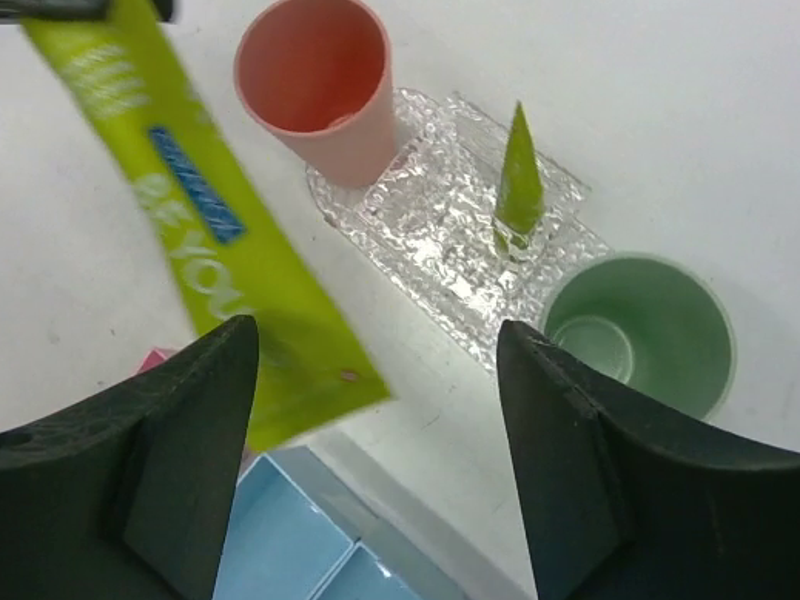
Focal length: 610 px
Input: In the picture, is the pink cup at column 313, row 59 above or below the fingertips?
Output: Above.
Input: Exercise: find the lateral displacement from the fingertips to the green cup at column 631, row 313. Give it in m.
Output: Right by 0.149 m.
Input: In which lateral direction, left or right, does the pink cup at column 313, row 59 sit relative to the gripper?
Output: Left.
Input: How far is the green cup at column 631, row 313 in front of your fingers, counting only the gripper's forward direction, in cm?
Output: 12.6 cm.
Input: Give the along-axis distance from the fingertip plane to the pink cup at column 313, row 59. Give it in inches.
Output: 10.4 in.
